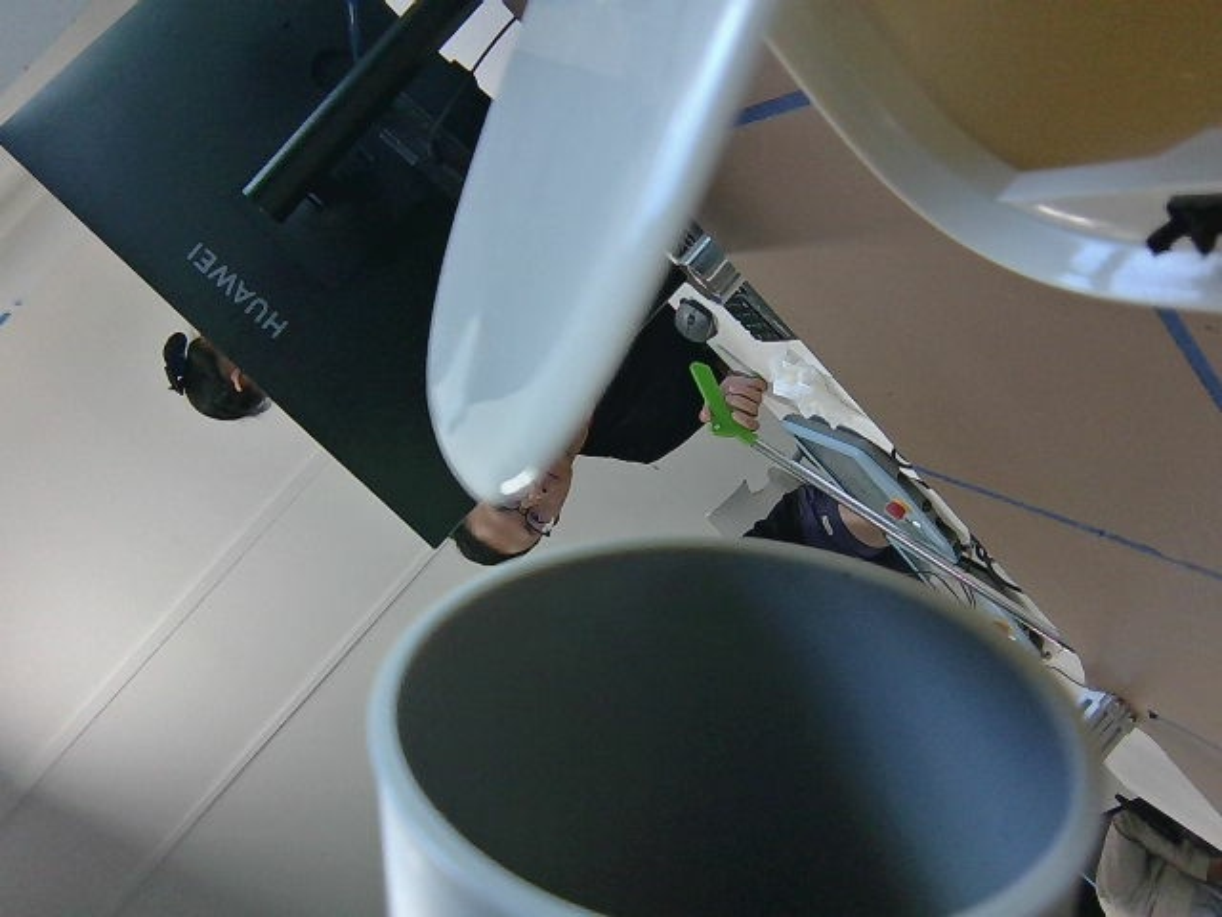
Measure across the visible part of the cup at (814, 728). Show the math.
Physical span ≈ 9.3 cm
Opposite edges: (369, 728), (1081, 728)
Span in the image = 1081 − 369 = 712 px
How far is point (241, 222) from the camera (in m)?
0.753
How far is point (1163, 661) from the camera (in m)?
0.785
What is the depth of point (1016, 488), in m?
0.701
